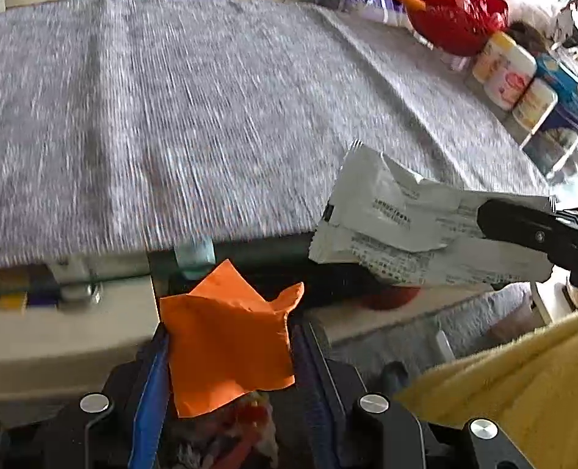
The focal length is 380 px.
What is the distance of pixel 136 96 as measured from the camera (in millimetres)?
275

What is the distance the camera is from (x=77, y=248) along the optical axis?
0.184 metres

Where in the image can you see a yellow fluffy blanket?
(522, 394)

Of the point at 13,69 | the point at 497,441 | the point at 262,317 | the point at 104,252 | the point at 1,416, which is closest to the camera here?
the point at 497,441

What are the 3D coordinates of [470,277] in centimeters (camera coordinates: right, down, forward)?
(9.4, 2.1, 17.7)

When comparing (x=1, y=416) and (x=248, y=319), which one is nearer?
(x=248, y=319)

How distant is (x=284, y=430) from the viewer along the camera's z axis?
48.6 cm

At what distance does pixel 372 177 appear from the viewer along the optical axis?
0.653 ft

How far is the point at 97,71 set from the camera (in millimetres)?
279

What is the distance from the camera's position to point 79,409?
0.214ft

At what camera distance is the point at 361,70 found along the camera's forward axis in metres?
0.414

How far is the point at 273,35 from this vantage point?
1.340 feet

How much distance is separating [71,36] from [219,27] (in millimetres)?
171

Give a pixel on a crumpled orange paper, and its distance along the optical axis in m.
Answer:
[229, 340], 0.110 m

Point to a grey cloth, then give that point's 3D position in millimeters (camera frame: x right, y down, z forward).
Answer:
(113, 121), at (-128, -86, 248)

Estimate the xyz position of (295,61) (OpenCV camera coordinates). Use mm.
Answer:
(11, -189, 382)

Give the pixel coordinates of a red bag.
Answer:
[455,11]

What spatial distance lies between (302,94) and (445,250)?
22.0 centimetres

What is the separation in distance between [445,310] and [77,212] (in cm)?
73.2

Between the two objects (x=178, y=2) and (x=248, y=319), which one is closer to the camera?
(x=248, y=319)

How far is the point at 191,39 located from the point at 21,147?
0.223 meters
